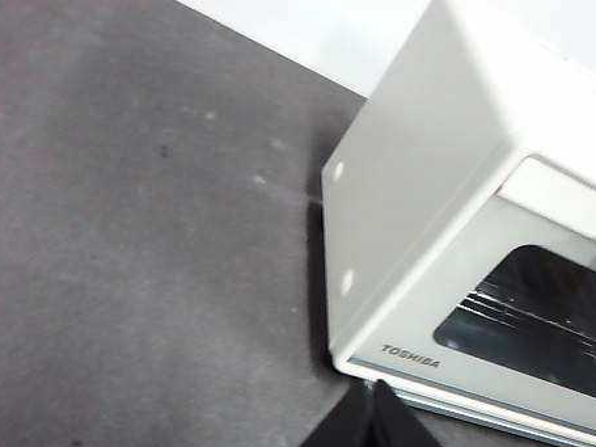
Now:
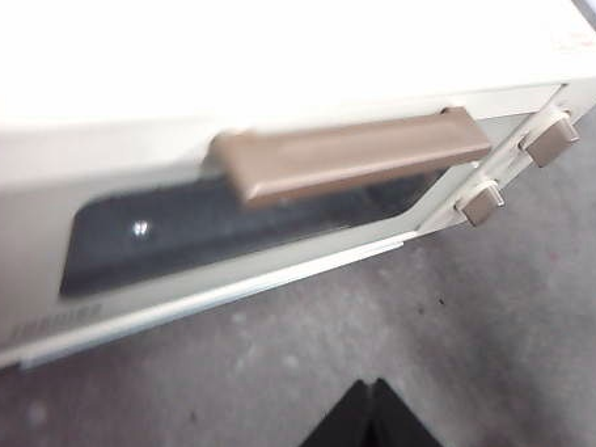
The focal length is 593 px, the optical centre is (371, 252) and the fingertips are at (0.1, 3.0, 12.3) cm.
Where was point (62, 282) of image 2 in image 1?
[444, 320]
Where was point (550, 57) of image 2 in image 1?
out of view
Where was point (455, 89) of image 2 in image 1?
out of view
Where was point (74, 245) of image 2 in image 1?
[482, 283]
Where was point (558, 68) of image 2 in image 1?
out of view
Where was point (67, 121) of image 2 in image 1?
[575, 167]
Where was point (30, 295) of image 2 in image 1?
[424, 316]
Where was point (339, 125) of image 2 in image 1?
out of view
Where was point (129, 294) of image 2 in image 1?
[461, 367]
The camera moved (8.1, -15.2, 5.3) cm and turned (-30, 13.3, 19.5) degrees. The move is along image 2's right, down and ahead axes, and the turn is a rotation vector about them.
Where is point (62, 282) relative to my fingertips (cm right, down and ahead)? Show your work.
In image 1: (444, 320)
Lens distortion: small
With the camera's turn undone = (444, 320) rotated by (30, -13.3, -19.5) degrees = (269, -7)
Shift in y = -7 − 282 = -289 px
Pixels from centre = -7 − 252 = -259 px
Depth = (focal length × move down − pixels from centre × move ahead) ÷ shift = (593 × (-15.2) − (-259) × 5.3) ÷ (-289) = (-9013.6 − (-1372.7)) ÷ (-289) = -7640.9 ÷ (-289) = 26.4 cm
Right of the camera = (x − centre x) × depth ÷ focal length = (62 − 371) × 26.4 ÷ 593 = -13.8 cm
Down from the camera = (y − centre y) × depth ÷ focal length = (282 − 252) × 26.4 ÷ 593 = 1.3 cm
Offset = (right, down, depth) − fingertips = (-13.8, 1.3, 26.4) − (0.1, 3.0, 12.3) = (-13.9, -1.7, 14.1) cm
If I closed now, would that point be between the fingertips? no
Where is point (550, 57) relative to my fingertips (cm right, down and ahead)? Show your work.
In image 1: out of view, so can't triangulate
Depth by eye ≈ 33.2 cm
Right of the camera = (x − centre x) × depth ÷ focal length = (550 − 371) × 33.2 ÷ 593 = 10.0 cm
Down from the camera = (y − centre y) × depth ÷ focal length = (57 − 252) × 33.2 ÷ 593 = -10.9 cm
Offset = (right, down, depth) − fingertips = (10.0, -10.9, 33.2) − (0.1, 3.0, 12.3) = (9.9, -13.9, 20.9) cm
If I closed now, would that point be between the fingertips? no
